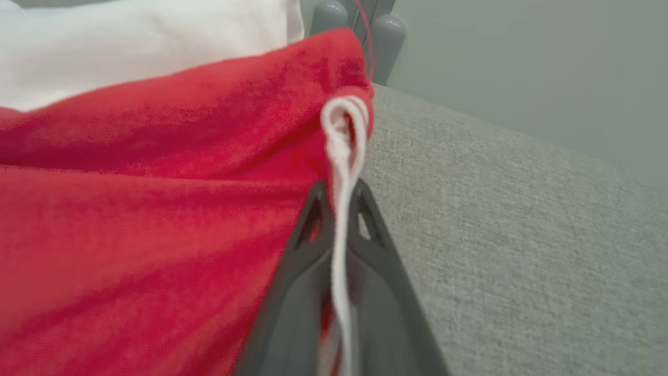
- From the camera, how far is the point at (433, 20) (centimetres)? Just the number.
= 42.1
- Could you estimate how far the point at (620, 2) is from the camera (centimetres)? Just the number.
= 37.1
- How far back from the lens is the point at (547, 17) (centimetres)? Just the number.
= 39.6
